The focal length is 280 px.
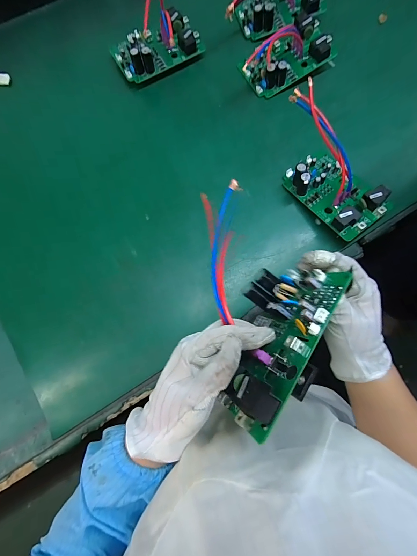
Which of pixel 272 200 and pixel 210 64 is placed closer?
pixel 272 200

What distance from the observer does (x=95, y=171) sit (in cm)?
47.9

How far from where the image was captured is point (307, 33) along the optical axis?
1.651ft

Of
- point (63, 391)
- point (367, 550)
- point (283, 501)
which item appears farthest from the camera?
point (63, 391)

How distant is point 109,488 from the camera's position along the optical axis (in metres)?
0.239

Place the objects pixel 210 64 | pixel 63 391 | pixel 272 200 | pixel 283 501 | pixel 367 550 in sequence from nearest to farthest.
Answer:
pixel 367 550 → pixel 283 501 → pixel 63 391 → pixel 272 200 → pixel 210 64

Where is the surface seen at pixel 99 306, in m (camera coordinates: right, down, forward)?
(-0.168, 0.044, 0.425)

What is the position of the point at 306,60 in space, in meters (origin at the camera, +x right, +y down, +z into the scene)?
(0.178, -0.398, 0.505)

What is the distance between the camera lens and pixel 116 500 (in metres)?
0.235

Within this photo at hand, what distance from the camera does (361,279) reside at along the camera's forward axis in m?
0.271

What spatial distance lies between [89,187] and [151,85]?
0.241 metres

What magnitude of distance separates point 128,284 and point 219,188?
0.728ft

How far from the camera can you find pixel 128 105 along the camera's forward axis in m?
0.518

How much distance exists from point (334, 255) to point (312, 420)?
0.532ft

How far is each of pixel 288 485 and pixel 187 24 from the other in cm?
71.2

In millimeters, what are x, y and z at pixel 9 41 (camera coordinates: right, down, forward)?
(-400, -476, 556)

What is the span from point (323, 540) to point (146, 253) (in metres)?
0.381

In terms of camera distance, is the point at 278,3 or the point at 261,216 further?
the point at 278,3

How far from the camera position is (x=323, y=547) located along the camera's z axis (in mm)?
161

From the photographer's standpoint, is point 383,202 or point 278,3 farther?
point 278,3

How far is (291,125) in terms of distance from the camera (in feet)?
1.630

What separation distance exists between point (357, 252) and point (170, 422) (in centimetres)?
39.1

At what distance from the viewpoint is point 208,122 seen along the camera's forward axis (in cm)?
50.6
